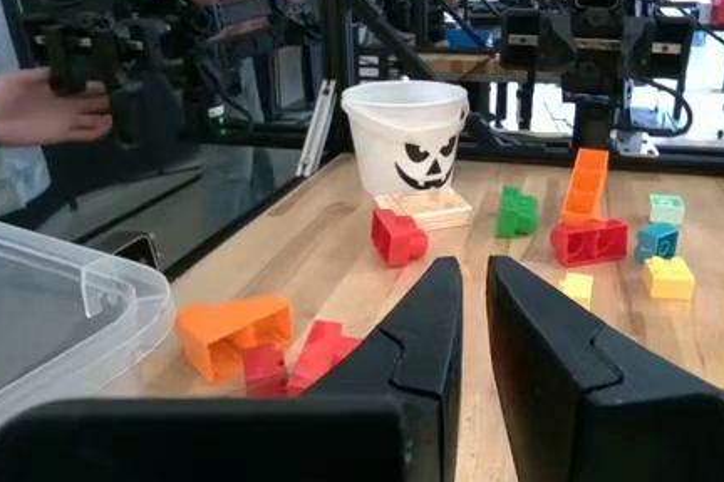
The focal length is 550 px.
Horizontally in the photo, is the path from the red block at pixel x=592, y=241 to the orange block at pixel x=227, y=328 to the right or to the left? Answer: left
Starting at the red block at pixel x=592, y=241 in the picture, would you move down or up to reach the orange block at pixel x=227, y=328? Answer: down
